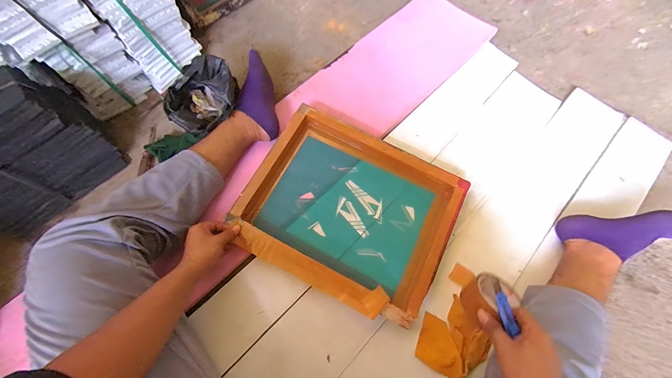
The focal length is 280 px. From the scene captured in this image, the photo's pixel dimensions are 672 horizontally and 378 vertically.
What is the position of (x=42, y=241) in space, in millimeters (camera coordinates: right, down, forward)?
(-466, 83, 450)

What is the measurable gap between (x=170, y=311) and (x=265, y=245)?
20.1 centimetres

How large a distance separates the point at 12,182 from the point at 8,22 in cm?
29.7

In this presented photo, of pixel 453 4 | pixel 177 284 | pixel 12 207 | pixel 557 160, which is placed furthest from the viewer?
pixel 453 4

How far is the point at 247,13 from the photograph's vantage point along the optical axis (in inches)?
34.71

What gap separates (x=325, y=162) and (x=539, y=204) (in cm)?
51.9

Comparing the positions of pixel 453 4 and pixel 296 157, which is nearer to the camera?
pixel 296 157

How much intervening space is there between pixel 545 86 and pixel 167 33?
3.385ft

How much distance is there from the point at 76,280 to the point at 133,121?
467mm

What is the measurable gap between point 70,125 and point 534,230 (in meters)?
1.019

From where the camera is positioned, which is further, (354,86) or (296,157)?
(354,86)

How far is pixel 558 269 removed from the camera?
1.959 ft

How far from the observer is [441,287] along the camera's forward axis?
0.613 metres

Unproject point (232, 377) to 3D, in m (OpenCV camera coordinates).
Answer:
(-0.197, 0.360, 0.542)

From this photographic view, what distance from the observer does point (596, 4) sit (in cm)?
86.8

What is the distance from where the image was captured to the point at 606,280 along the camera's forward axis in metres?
0.549

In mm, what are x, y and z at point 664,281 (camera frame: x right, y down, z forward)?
(711, 201, 614)

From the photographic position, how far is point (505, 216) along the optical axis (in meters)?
0.663

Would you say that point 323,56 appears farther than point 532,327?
Yes

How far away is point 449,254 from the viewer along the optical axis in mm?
639

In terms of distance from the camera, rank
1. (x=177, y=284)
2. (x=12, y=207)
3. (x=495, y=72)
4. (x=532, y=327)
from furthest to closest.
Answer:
(x=495, y=72)
(x=12, y=207)
(x=177, y=284)
(x=532, y=327)

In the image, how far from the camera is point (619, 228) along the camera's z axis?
0.583 m

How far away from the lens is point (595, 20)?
2.797 ft
